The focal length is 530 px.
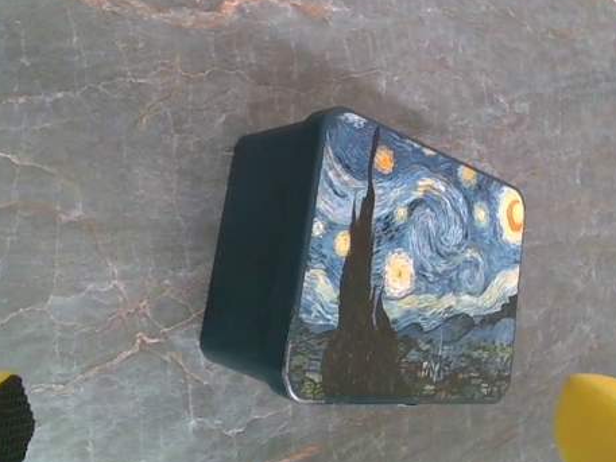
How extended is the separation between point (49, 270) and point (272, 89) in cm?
15.6

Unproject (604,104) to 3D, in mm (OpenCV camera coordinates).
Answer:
(339, -146, 612)

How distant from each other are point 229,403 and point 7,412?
0.206m

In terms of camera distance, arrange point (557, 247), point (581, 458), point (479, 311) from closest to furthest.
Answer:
point (581, 458) → point (479, 311) → point (557, 247)

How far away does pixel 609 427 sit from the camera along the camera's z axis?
8.3 cm

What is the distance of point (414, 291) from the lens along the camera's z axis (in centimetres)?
26.6

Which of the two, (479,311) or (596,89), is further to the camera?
(596,89)

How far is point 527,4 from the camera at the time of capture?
1.642 feet

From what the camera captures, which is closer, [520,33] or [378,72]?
[378,72]

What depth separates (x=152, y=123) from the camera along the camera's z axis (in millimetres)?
255

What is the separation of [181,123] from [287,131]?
0.058m

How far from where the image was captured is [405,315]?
0.261 metres

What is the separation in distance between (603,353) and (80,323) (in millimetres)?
561

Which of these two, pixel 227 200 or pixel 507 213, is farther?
pixel 507 213

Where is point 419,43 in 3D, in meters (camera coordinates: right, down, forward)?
(0.083, -0.140, 0.391)

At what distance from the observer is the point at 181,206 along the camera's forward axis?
26.5 centimetres

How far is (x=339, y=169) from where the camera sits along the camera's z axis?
0.762 ft

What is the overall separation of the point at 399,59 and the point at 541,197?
8.80 inches

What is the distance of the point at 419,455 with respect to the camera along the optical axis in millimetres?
388

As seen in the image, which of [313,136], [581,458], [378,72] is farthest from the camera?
[378,72]

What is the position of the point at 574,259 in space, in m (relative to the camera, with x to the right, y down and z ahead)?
(0.272, 0.028, 0.554)

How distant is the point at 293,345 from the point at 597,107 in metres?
0.541

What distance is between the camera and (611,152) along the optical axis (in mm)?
621
